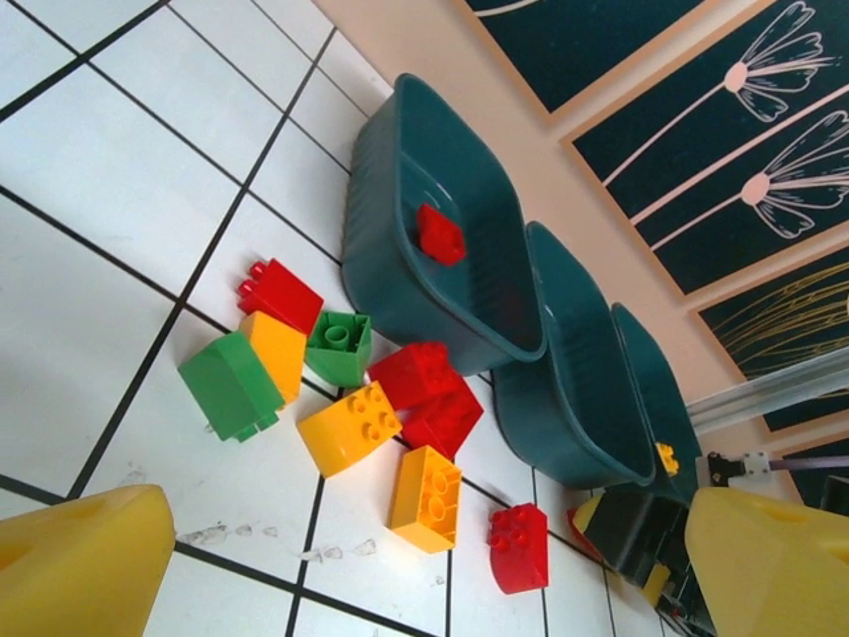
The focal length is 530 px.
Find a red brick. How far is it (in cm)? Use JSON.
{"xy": [438, 234], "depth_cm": 43.0}
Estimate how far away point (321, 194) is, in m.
0.37
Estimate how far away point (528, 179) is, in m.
0.63
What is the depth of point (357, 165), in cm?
39.9
